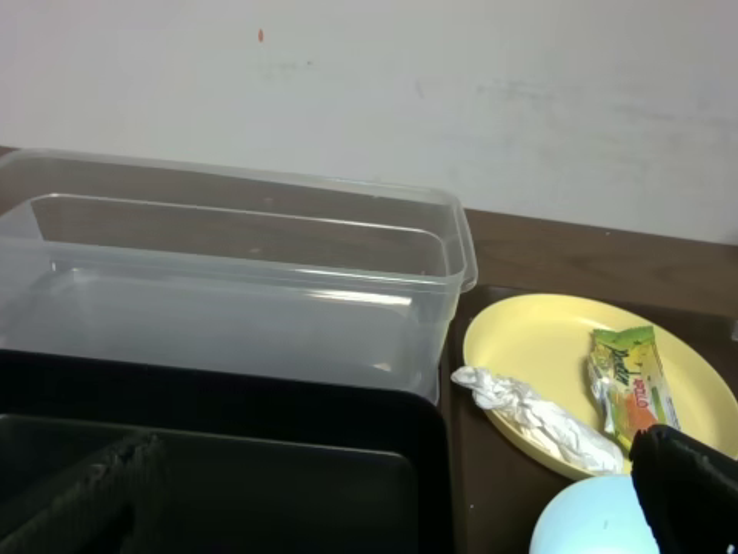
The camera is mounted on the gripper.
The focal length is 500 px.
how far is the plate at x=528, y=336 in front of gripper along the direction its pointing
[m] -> I'd say 0.262 metres.
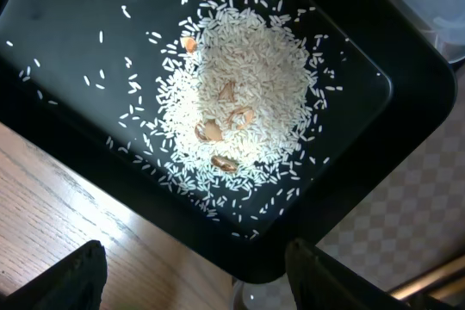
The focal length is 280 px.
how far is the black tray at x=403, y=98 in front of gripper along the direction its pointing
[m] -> I'd say 0.121 metres.
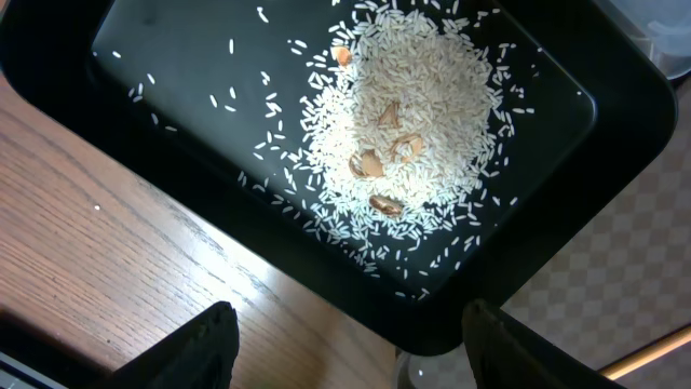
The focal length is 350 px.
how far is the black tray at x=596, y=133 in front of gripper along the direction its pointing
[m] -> I'd say 0.125 metres.
